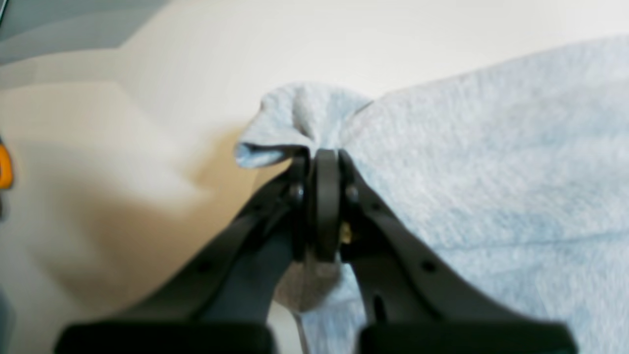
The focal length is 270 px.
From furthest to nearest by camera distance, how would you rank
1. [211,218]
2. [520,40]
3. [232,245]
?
[211,218] → [520,40] → [232,245]

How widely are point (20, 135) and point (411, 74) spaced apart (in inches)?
14.73

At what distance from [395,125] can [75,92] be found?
28.9cm

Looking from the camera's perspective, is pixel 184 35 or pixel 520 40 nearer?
pixel 520 40

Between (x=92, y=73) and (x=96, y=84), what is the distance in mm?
11

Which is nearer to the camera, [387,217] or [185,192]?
[387,217]

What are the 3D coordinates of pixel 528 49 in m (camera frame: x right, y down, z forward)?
(0.112, -0.070, 0.142)

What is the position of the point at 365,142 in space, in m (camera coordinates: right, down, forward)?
(0.026, -0.021, 0.150)

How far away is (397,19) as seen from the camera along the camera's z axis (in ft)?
0.53

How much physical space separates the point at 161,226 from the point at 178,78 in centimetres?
11.7

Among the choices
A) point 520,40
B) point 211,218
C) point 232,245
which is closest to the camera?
point 232,245

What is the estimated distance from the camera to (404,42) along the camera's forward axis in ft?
0.53

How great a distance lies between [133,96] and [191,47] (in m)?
0.07

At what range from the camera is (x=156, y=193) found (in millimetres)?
213

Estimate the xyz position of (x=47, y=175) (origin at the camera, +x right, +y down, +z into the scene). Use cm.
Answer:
(-26.1, -0.4, 25.3)

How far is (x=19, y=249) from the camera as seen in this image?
26.4 cm

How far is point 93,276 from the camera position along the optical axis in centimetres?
23.5

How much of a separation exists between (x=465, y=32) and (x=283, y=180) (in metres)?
0.14

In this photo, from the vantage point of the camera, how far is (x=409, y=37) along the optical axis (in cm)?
15.9

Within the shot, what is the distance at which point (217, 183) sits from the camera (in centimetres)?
19.6

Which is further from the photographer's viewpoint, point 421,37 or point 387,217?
point 421,37

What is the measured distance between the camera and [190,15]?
20.5 centimetres

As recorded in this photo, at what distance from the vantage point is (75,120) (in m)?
0.24
